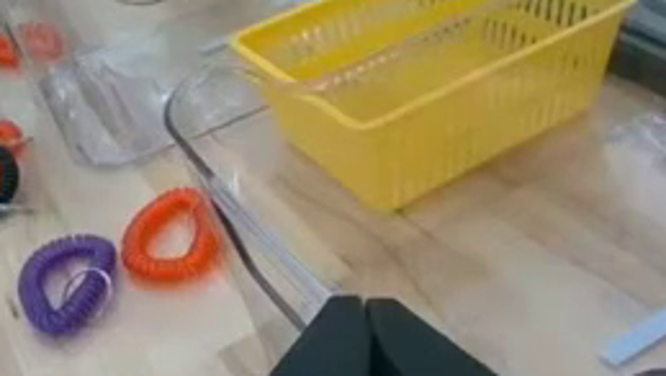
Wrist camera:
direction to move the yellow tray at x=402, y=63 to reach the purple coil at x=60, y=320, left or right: left
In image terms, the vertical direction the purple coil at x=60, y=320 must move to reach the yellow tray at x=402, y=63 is up.
